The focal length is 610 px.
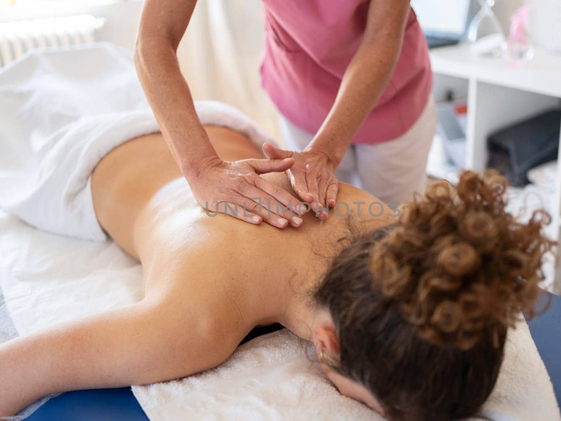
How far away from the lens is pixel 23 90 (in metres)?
2.04

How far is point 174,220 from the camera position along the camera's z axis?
50.7 inches

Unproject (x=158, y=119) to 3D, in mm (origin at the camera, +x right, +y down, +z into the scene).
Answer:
(-270, -202, 1360)

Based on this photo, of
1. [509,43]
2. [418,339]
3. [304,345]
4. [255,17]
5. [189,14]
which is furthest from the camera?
[255,17]

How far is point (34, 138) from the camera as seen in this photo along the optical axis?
6.38 feet

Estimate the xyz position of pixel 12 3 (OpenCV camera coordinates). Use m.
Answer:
(-1.37, -1.06, 3.15)

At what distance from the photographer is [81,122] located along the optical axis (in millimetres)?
1807

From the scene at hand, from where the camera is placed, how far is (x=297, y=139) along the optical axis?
1.85 m

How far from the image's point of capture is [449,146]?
8.92 ft

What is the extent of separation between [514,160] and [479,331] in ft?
5.59

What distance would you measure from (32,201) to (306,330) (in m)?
0.97

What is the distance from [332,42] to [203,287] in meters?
0.81

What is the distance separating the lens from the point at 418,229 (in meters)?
0.85

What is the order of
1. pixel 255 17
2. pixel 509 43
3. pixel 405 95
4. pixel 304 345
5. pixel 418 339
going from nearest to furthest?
pixel 418 339 < pixel 304 345 < pixel 405 95 < pixel 509 43 < pixel 255 17

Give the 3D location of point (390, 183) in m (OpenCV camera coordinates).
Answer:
(0.32, -0.08, 1.78)

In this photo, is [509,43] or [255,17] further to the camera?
[255,17]

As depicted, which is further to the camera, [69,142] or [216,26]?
[216,26]

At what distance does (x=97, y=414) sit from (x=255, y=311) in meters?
0.31

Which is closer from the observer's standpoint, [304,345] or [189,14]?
[304,345]

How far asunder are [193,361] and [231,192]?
342 millimetres

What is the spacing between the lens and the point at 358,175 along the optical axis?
1.86 m

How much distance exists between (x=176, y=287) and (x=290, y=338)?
0.26 meters

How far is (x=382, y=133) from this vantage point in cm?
168
